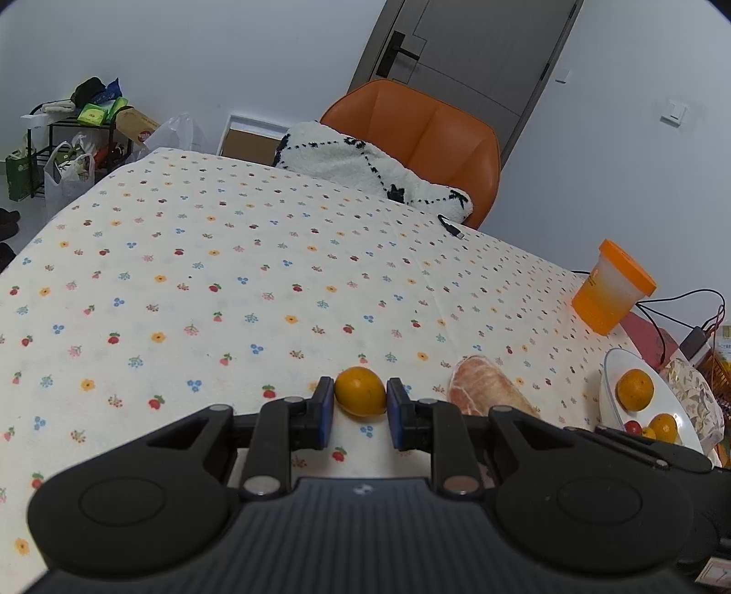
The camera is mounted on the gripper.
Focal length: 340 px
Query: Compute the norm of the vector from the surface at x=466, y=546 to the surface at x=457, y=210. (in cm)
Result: around 75.5 cm
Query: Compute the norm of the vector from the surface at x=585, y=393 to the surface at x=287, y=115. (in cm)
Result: around 153.9 cm
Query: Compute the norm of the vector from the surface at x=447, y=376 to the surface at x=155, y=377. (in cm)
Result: around 17.2 cm
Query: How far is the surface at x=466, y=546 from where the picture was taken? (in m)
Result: around 0.043 m
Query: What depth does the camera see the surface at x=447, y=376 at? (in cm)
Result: around 21.5 cm
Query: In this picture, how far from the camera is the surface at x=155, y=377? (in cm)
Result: around 13.8 cm
